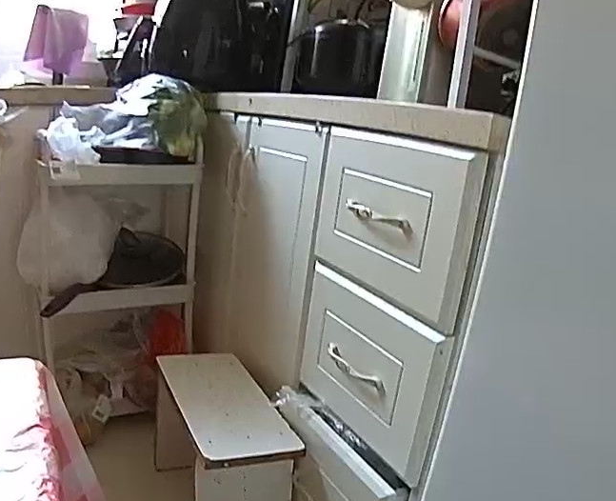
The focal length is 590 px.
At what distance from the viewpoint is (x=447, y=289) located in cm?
66.4

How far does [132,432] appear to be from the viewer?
4.181 ft

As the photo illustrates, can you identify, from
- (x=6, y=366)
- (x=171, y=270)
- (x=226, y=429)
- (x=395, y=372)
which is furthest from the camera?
(x=171, y=270)

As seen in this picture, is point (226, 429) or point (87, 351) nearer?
point (226, 429)

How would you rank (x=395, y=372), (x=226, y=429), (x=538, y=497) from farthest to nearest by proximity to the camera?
(x=226, y=429) > (x=395, y=372) > (x=538, y=497)

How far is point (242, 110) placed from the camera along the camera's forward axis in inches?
47.30

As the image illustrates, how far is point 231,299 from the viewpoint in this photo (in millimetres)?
1248

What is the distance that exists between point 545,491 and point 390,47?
979 mm

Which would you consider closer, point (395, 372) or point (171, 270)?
point (395, 372)

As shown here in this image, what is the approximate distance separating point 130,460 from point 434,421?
0.757 meters

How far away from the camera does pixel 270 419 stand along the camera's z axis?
0.940 metres

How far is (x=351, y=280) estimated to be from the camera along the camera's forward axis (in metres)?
0.858

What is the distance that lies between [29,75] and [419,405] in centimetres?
147.4

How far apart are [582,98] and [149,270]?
3.617ft

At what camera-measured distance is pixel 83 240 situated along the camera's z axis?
45.93 inches

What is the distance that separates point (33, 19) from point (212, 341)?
3.582ft

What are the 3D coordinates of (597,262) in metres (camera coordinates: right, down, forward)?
(0.183, 0.001, 0.344)

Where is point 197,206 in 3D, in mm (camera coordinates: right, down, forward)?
(-245, -103, 1298)

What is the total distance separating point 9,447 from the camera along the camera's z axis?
19.55 inches

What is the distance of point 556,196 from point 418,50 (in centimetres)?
78.2

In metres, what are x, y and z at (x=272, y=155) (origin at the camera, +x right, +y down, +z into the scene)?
(-0.065, -0.177, 1.084)

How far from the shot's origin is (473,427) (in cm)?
43.1

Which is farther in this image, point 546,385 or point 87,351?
point 87,351
